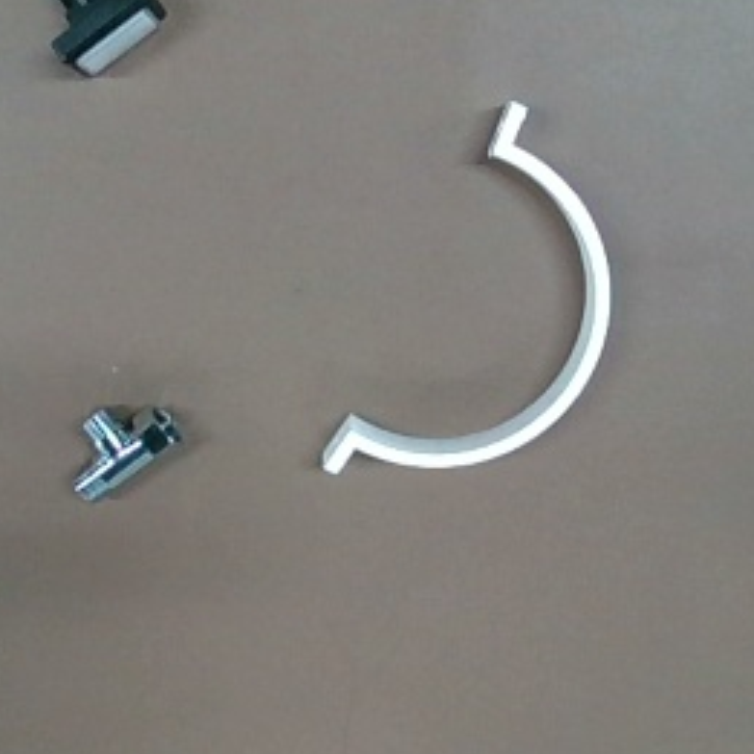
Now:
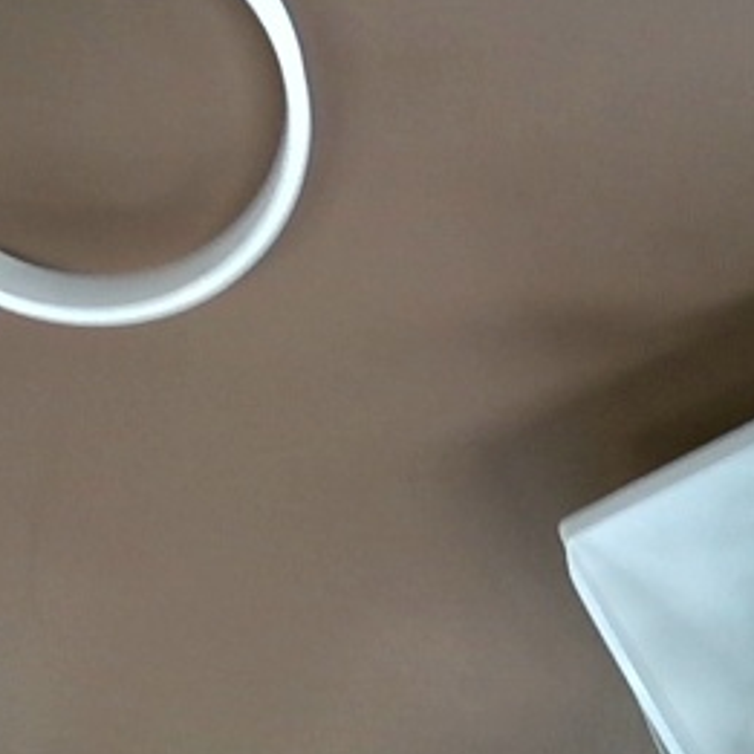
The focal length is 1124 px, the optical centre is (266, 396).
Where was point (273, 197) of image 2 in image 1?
[576, 367]
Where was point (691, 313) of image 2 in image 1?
out of view
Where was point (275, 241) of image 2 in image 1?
[578, 399]
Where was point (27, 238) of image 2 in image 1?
[375, 405]
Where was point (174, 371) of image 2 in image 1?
[488, 525]
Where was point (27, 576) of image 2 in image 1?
[343, 729]
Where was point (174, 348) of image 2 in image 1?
[489, 503]
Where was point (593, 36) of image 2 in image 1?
out of view
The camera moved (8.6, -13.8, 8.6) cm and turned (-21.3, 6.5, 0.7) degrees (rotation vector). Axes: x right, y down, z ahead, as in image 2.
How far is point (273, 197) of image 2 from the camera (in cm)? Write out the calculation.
In image 1: (576, 367)
Lens distortion: small
Without the rotation = (576, 367) rotated by (21.3, -6.5, -0.7) degrees = (458, -73)
Shift in y = -73 - 197 = -270 px
Pixels from centre = -73 - 396 = -469 px
Depth = (focal length × move down - pixels from centre × move ahead) / shift = (1124 × (-13.8) - (-469) × 8.6) / (-270) = (-15511.2 - (-4033.4)) / (-270) = -11477.8 / (-270) = 42.5 cm
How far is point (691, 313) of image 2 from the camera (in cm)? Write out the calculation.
In image 1: out of view, so can't triangulate
Depth by eye ≈ 47.1 cm
